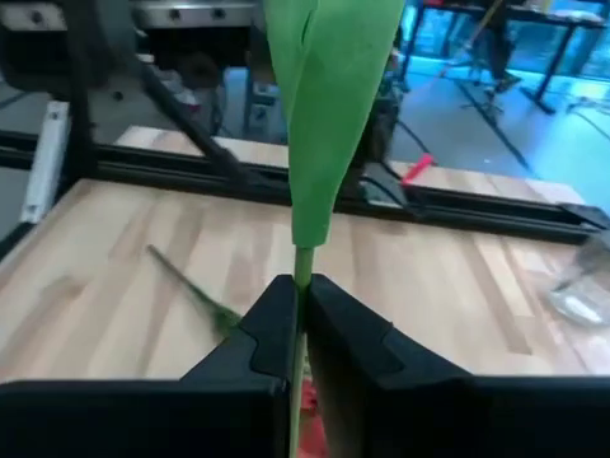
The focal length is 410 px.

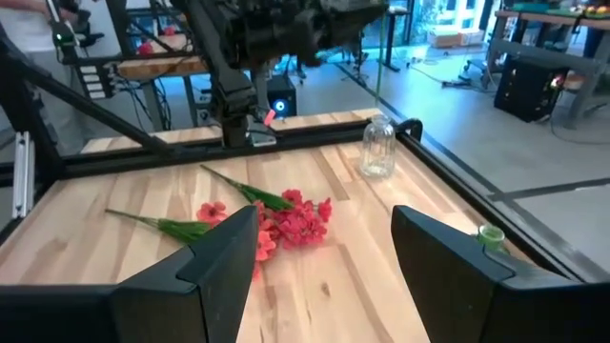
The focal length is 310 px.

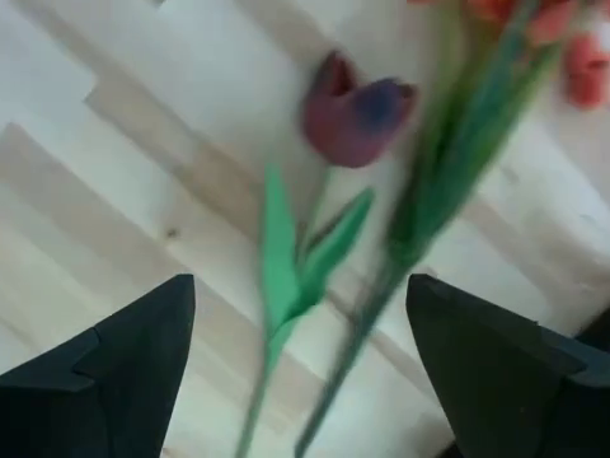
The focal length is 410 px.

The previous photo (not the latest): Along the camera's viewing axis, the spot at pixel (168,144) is 0.649 meters out.
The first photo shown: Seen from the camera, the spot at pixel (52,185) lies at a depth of 0.482 meters.
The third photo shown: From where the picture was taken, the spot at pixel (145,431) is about 0.071 meters away.
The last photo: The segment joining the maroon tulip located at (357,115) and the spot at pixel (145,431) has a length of 0.144 meters.
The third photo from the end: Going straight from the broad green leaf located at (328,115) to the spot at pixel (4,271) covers 0.430 meters.
